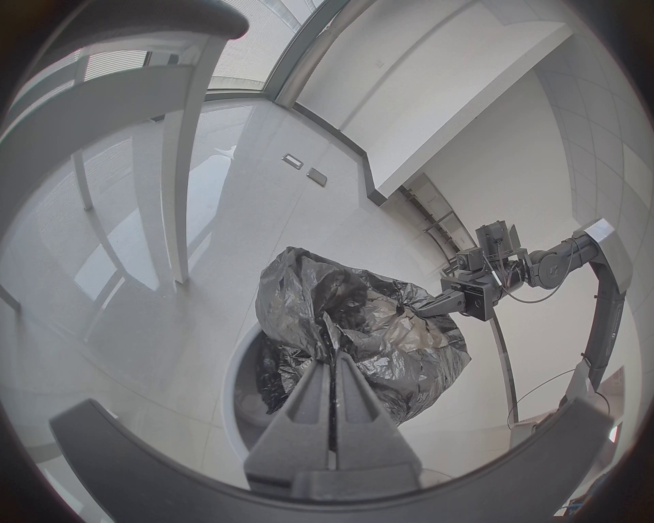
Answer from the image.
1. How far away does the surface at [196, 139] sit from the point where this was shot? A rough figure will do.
63 centimetres
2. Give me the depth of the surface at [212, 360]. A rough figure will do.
32 centimetres
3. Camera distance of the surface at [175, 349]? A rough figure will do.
28 centimetres
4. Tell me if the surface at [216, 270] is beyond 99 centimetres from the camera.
no
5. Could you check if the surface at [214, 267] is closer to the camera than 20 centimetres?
no
